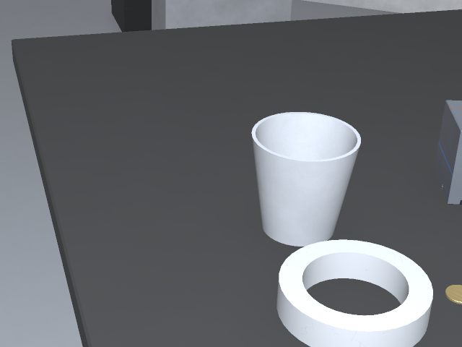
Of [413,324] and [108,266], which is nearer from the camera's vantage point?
[413,324]

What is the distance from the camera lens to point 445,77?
105.0 centimetres

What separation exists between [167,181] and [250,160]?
8.6 cm

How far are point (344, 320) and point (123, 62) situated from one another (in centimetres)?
53.0

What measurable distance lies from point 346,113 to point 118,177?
270 millimetres

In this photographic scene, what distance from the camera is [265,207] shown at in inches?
28.77

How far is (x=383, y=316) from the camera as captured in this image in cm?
62.0

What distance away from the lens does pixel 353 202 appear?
797 mm

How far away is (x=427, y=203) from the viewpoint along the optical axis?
801 millimetres

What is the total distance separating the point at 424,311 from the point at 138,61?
540 mm

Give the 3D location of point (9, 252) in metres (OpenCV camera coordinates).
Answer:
(-0.572, 0.204, 2.364)

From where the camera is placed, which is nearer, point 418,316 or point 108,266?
point 418,316

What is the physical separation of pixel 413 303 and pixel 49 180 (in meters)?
0.347

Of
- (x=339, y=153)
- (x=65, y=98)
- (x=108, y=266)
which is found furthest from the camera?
(x=65, y=98)

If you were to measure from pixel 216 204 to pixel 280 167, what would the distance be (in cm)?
11.0

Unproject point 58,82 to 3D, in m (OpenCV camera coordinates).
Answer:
(-0.188, -0.099, 0.995)

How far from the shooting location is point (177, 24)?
2036 mm

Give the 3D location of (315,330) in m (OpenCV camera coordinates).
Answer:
(0.057, 0.106, 0.618)

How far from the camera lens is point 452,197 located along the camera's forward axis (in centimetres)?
79.7

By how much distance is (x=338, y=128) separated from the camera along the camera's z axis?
0.745 metres

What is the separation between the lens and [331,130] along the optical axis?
75.0 centimetres

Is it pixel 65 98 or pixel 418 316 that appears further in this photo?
pixel 65 98

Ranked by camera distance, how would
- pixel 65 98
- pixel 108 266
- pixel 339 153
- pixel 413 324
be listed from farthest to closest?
pixel 65 98 > pixel 339 153 > pixel 108 266 > pixel 413 324
